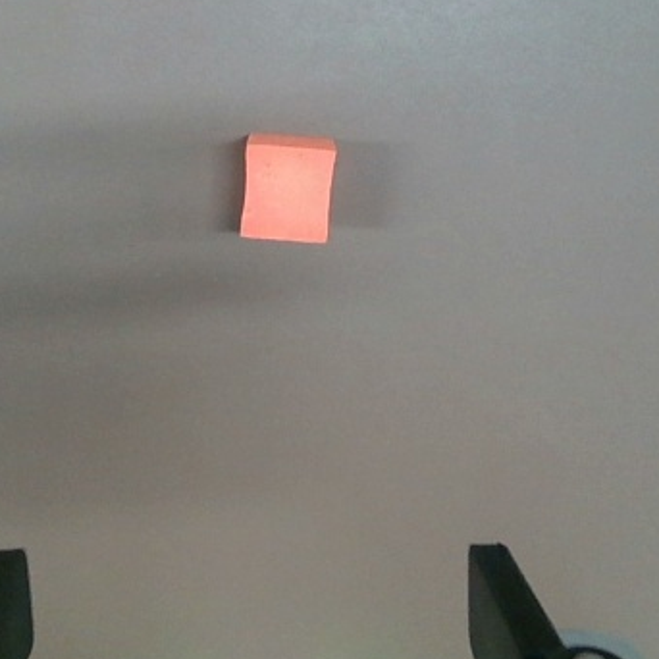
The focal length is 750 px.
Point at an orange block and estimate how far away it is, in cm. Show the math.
Pixel: (288, 187)
Endpoints: (247, 185), (330, 191)
Apparent size = sqrt((330 - 247)^2 + (191 - 185)^2) = 83 px
Physical size ≈ 5.4 cm
Depth = focal length * physical size / apparent size = 750 * 5.4 / 83 = 48.8 cm
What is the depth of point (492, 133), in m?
0.542
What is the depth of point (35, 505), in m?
0.637
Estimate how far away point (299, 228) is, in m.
0.501
